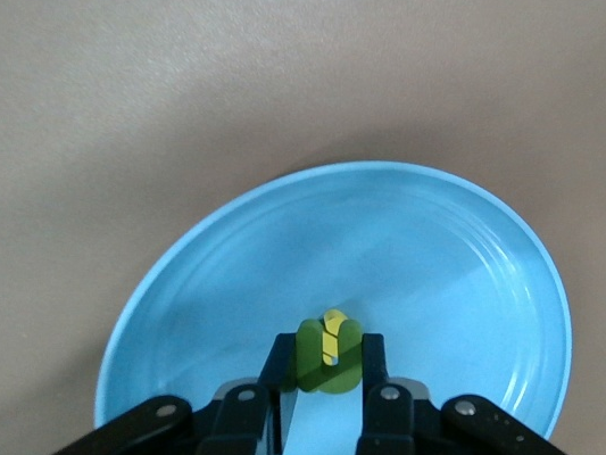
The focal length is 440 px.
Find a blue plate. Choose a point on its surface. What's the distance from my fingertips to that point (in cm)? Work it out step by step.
Where the fingertips would meet: pixel (328, 359), depth ≈ 16.4 cm
Blue plate: pixel (406, 247), depth ≈ 19.2 cm
Forward = object depth - fingertip depth = 19.2 - 16.4 = 2.8 cm
Right of the fingertips ≈ 3.2 cm
Down from the fingertips ≈ -3.8 cm
Straight-line distance = √(forward² + right² + down²) = √(2.8² + 3.2² + (-3.8)²) = 5.7 cm
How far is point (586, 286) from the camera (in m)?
0.228
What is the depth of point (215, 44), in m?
0.165
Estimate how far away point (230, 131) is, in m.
0.172
